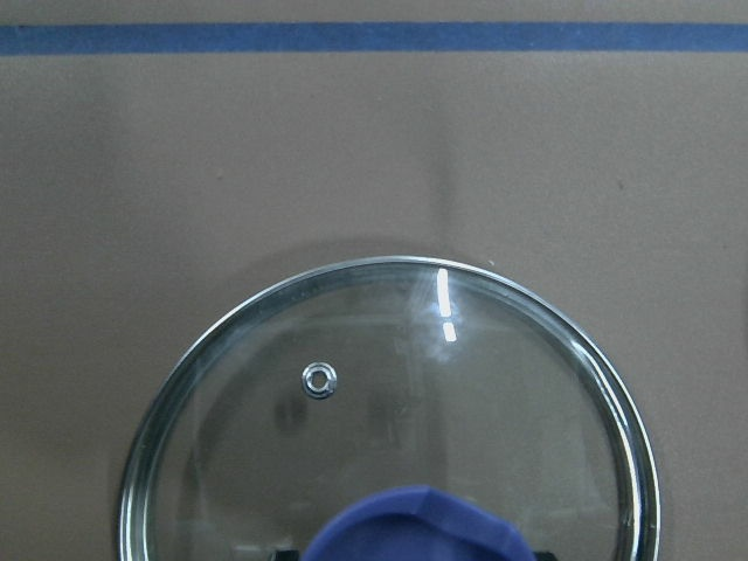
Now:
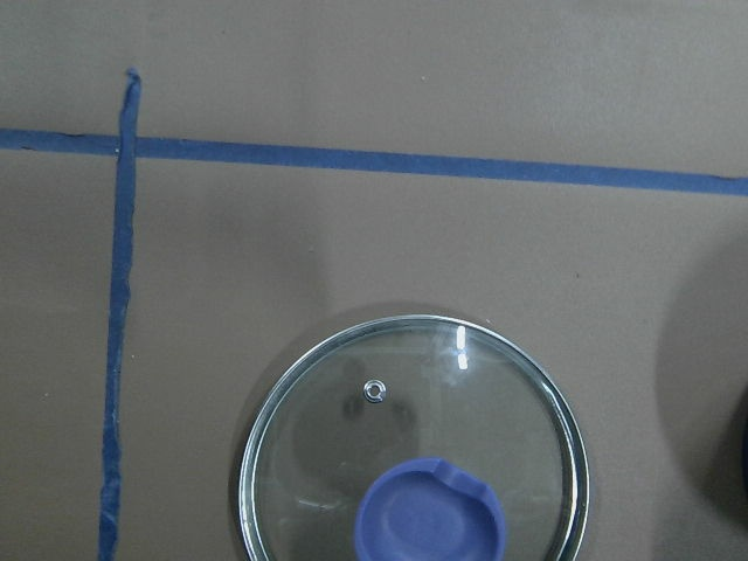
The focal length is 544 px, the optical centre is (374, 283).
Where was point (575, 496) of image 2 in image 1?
[638, 511]
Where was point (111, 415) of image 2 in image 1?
out of view
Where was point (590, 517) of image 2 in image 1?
[664, 543]
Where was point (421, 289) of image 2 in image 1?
[388, 222]
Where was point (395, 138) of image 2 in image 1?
[333, 0]
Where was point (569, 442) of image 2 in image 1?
[624, 433]
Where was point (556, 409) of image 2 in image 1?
[602, 386]
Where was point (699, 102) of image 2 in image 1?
out of view
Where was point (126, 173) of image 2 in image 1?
out of view
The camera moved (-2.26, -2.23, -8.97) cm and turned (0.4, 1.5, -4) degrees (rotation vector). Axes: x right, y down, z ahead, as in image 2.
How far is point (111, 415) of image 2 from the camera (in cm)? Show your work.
Same point in image 1: out of view, so can't triangulate
Depth by eye ≈ 26.5 cm
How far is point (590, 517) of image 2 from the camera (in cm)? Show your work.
Same point in image 1: (664, 543)
Lens distortion: small
With the camera's turn undone = (664, 543) rotated by (-0.4, -1.5, 4) degrees = (628, 563)
Parallax in y = 563 − 517 = 46 px
Pixels from centre = 563 − 283 = 280 px
Depth = (focal length × move down − pixels from centre × move ahead) / parallax = (544 × (-2.23) − 280 × (-8.97)) / 46 = (-1213.12 − (-2511.6)) / 46 = 1298.48 / 46 = 28.2 cm
